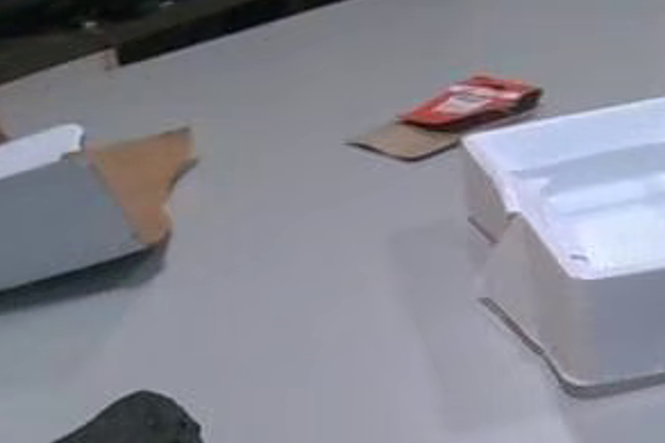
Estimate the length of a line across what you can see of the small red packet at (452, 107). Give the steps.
True size ~ 7.8 cm
Edge pixels: (403, 122), (532, 84)
Size in the image = sqrt((532 - 403)**2 + (122 - 84)**2) = 134 px
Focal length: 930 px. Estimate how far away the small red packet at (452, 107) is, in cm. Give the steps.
Distance from the camera = focal length * true size / size in the image = 930 * 7.8 / 134 = 54.1 cm
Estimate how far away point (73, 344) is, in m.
0.36
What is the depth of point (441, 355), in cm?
31.5
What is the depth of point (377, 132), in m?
0.53
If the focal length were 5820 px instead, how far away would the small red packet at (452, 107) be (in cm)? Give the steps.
Distance from the camera = focal length * true size / size in the image = 5820 * 7.8 / 134 = 338.8 cm
